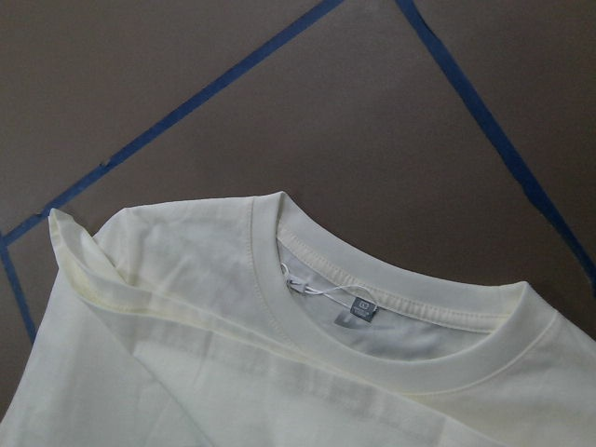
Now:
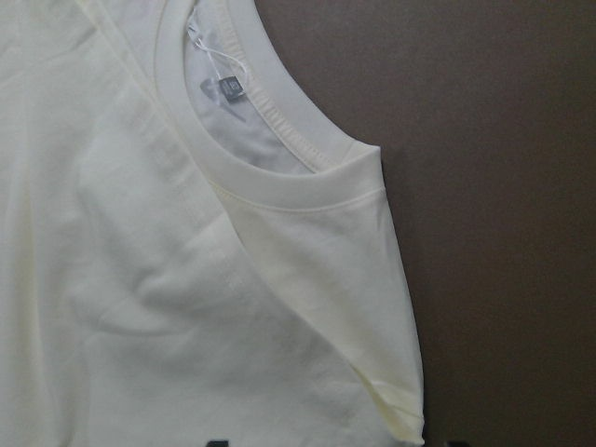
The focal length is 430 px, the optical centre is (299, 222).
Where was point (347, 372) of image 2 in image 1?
out of view
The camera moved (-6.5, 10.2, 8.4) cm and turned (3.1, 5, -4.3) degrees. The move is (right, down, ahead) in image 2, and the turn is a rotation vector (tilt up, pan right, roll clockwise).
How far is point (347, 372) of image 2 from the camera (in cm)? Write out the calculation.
Match in image 1: out of view, so can't triangulate
Estimated depth ≈ 19.6 cm
